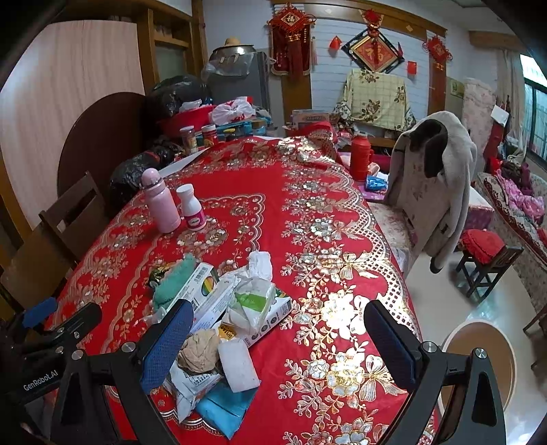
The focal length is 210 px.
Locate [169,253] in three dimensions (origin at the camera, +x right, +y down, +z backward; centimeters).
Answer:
(-23.8, 2.3, -43.3)

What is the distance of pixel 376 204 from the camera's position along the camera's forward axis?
1025 millimetres

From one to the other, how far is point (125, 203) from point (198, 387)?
39.60 inches

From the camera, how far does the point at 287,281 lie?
1.165 ft

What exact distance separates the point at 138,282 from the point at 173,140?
1224 millimetres

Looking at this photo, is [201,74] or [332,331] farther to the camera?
[201,74]

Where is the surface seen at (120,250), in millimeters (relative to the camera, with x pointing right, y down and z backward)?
(-419, 19, -461)

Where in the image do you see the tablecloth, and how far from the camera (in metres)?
[325, 239], 0.426 metres

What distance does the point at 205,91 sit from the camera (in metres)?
1.214

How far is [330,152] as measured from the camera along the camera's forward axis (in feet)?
2.438

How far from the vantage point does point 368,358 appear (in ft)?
0.779

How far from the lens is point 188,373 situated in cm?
19.4

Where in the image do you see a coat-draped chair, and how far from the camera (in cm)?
[434,185], 60.8 cm

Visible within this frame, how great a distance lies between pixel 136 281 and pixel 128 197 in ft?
2.310

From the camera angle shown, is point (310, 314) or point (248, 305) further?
point (310, 314)

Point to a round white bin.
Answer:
[460, 341]

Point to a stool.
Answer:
[485,259]

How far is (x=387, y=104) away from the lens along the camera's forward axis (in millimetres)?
2012

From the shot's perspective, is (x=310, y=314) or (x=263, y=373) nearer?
(x=263, y=373)

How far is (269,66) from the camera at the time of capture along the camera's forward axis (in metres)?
1.902

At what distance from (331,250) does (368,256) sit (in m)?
0.073
